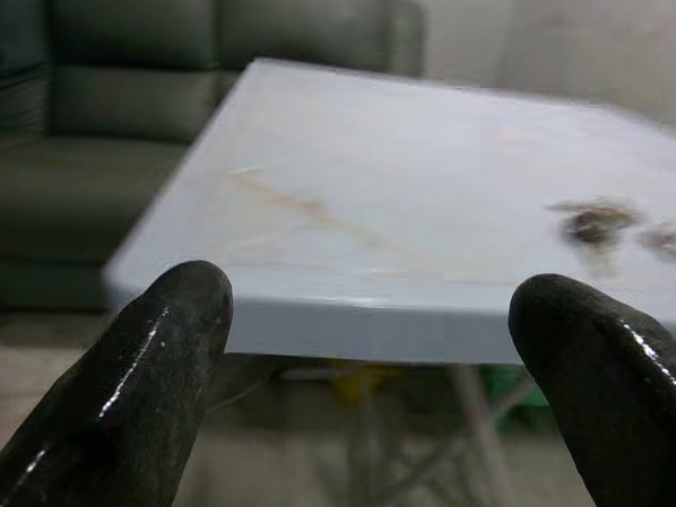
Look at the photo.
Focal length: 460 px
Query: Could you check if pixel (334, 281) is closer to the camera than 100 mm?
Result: Nope.
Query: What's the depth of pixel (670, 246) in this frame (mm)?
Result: 385 mm.
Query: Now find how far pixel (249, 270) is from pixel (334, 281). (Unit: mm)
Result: 53 mm.
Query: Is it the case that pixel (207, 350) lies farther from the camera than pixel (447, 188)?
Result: Nope.
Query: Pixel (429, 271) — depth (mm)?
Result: 308 mm.
